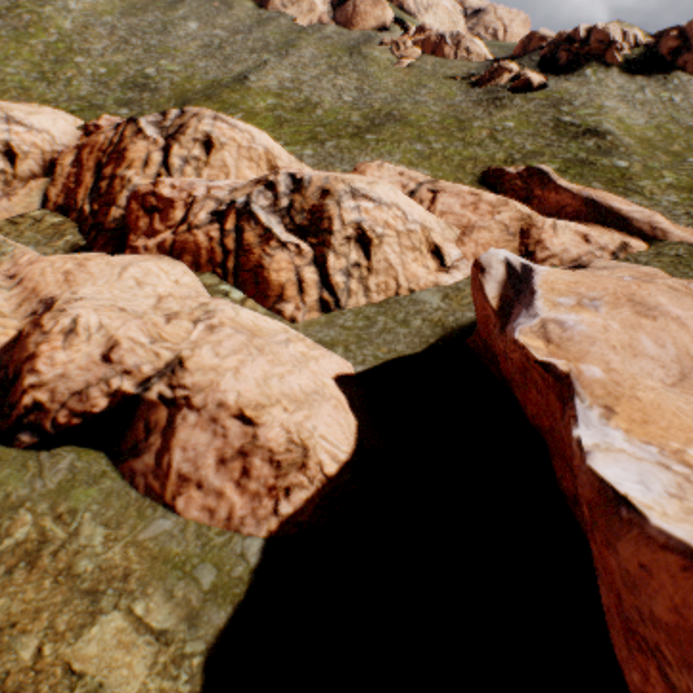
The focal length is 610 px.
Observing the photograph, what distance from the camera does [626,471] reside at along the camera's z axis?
35.3 ft

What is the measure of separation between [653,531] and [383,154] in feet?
156

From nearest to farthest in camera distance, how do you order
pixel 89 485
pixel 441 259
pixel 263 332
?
pixel 89 485
pixel 263 332
pixel 441 259

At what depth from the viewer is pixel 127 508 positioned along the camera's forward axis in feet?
71.1

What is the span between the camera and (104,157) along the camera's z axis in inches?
1711

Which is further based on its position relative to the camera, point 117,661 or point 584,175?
point 584,175

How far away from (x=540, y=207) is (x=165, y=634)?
34043 millimetres

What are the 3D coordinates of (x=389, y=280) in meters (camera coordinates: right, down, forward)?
(2.47, -3.78, 33.23)

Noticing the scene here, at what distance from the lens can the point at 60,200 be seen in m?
44.1

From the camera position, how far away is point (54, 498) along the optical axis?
72.0ft

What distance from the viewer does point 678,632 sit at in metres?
9.00

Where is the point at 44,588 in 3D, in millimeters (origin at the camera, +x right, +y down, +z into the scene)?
(-8167, 6424, 19302)

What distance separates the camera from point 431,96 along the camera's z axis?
6923 centimetres

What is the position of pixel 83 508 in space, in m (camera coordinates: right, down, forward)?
(-8.21, 4.88, 21.68)

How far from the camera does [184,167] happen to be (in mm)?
41745

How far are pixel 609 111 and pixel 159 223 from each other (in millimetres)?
47003

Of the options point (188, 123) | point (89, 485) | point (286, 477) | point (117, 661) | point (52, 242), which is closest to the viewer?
point (117, 661)

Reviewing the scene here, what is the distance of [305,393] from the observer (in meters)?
23.4

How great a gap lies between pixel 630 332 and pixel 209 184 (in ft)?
85.8

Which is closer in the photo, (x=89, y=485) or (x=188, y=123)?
(x=89, y=485)

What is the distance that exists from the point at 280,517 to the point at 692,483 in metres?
12.6

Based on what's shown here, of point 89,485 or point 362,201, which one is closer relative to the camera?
point 89,485

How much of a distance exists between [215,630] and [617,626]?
10535mm
